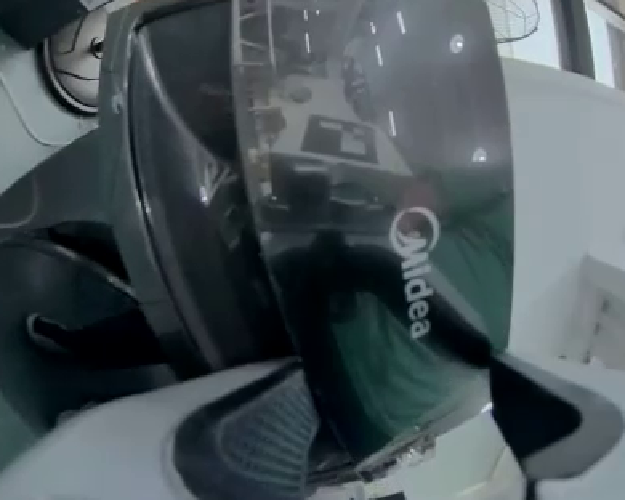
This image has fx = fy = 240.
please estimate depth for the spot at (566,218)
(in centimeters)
The spot at (566,218) sits 84.3 cm from the camera.
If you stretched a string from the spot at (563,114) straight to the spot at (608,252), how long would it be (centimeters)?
In the real scene, the spot at (563,114) and the spot at (608,252) are separated by 118.9 cm, point to point.
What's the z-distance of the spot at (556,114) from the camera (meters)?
The distance between the lens and the spot at (556,114) is 0.665 m.
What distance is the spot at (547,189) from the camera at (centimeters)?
Along the camera's viewing axis, the spot at (547,189) is 80.4 cm out.
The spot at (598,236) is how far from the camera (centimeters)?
The z-distance from the camera to the spot at (598,236) is 85.8 cm.
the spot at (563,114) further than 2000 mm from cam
no
